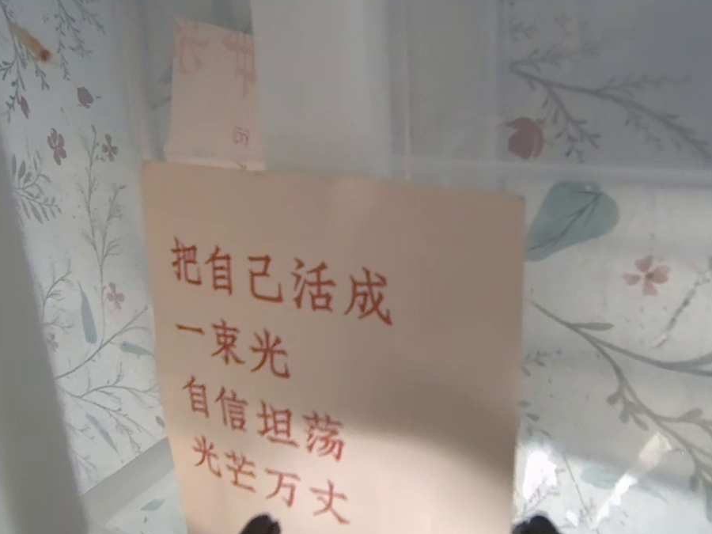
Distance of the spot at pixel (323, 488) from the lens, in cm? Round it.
11
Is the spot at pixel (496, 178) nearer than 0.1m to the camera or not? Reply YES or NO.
NO
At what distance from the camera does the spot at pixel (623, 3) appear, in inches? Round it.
5
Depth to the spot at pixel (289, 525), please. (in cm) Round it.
12
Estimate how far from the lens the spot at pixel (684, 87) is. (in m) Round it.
0.12
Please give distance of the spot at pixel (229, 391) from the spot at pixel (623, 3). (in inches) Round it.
5
